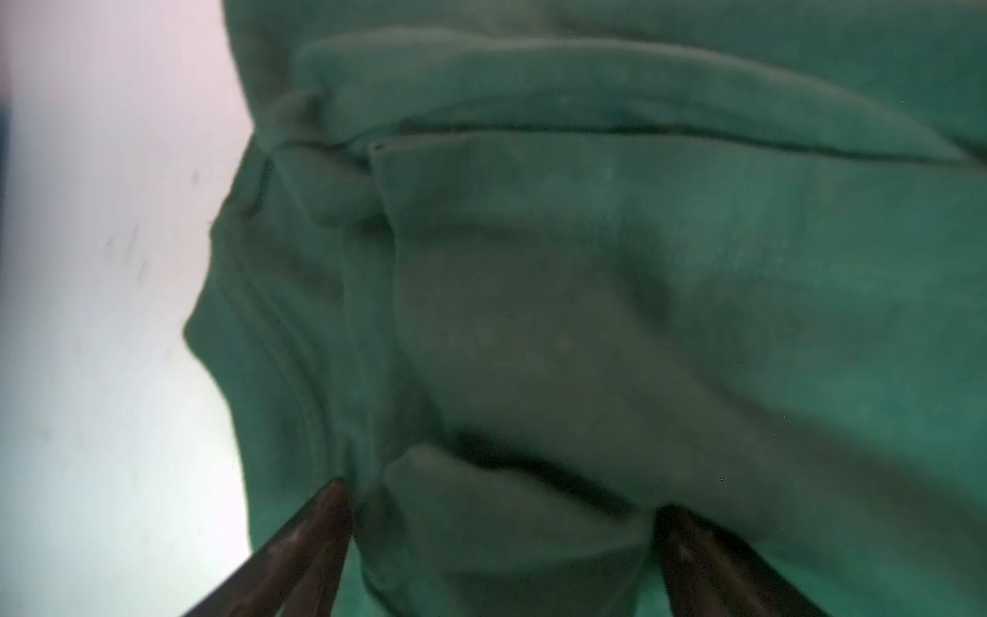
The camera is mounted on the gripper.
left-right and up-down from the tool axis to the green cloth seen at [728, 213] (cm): right 5.1 and up 7.1
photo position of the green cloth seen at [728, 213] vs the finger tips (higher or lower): higher
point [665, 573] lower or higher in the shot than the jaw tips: lower
